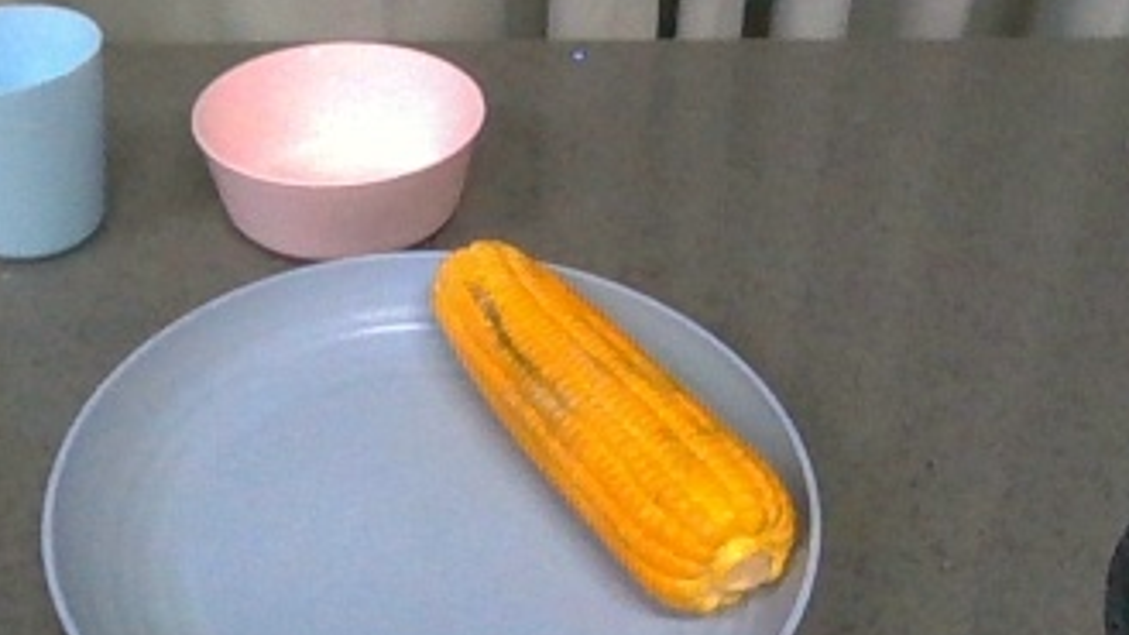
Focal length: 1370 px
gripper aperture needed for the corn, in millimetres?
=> Approximately 49 mm.
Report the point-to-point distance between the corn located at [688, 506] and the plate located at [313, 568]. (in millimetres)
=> approx 113 mm
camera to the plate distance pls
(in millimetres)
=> Somewhere near 407 mm.
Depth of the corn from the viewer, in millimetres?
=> 372 mm or so.
